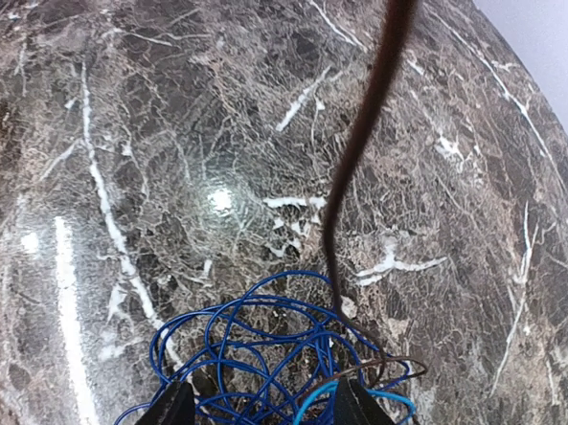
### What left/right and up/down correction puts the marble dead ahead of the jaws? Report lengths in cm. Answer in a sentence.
For a straight-on approach to the marble, shift the end effector 7.1 cm to the left and 5.3 cm up.

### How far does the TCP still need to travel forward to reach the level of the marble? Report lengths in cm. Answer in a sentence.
The marble lies ahead of the gripper tips, along the gripper axis, by 14.5 cm.

